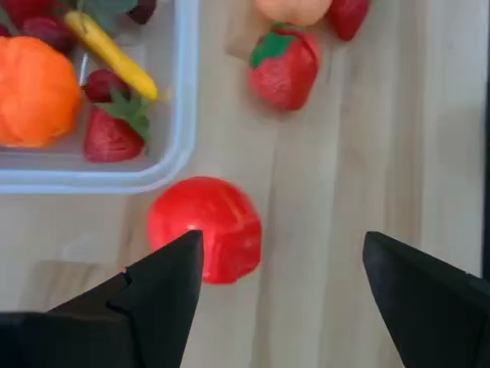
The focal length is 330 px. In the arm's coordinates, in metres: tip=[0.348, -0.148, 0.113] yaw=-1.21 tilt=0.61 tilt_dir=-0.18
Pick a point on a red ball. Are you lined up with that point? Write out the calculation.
Red ball: at (203, 204)
Spot straight below the gripper: (240, 245)
Error right in the image ≈ -0.018 m
Error up in the image ≈ 0.020 m
Image right, in the arm's axes = (cos(yaw), sin(yaw)) = (cos(-1.21), sin(-1.21)) = (0.353, -0.936)
Image up, in the arm's axes = (-sin(yaw), cos(yaw)) = (0.936, 0.353)
Move = error right * image right + error up * image up = -0.018 * (0.353, -0.936) + 0.020 * (0.936, 0.353) = (0.012, 0.024) m
New position = tip + move = (0.348, -0.148) + (0.012, 0.024) = (0.360, -0.124) m
Length of the move = sqrt(0.012^2 + 0.024^2) = 0.027 m
Lined up (within 0.02 m)? 0.027 >= 0.02, so no
